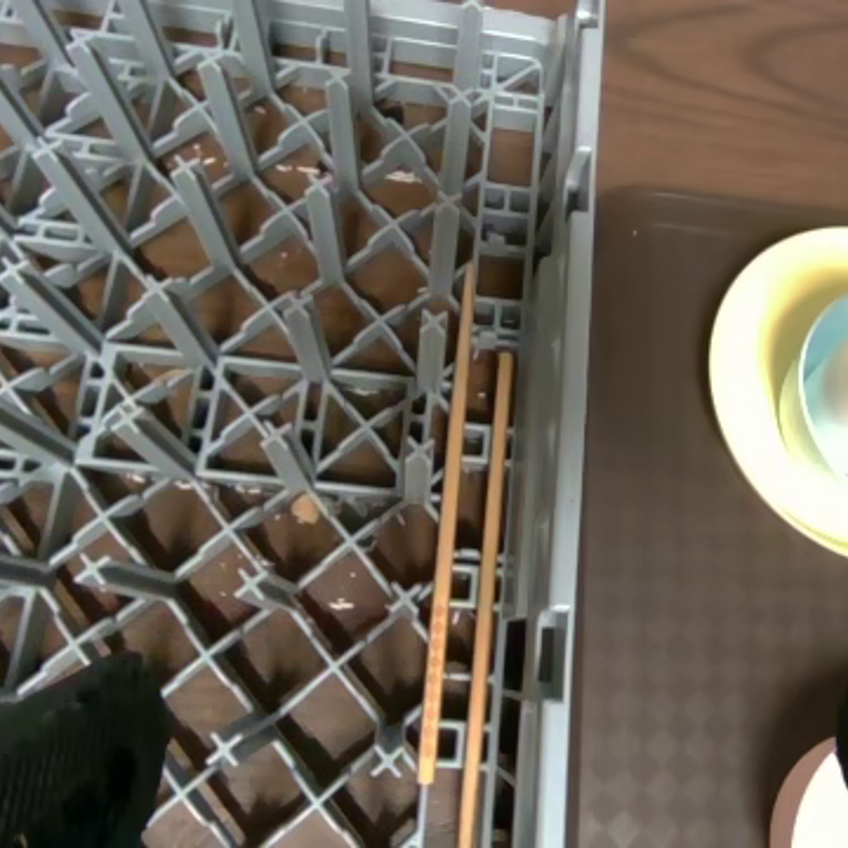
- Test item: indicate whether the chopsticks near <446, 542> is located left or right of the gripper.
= left
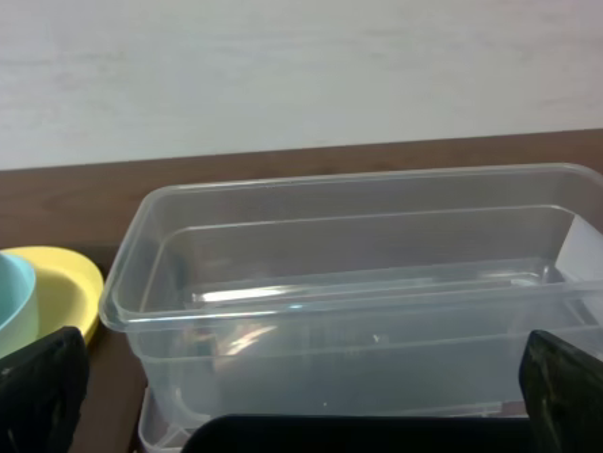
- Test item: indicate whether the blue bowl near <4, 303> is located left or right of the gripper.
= left
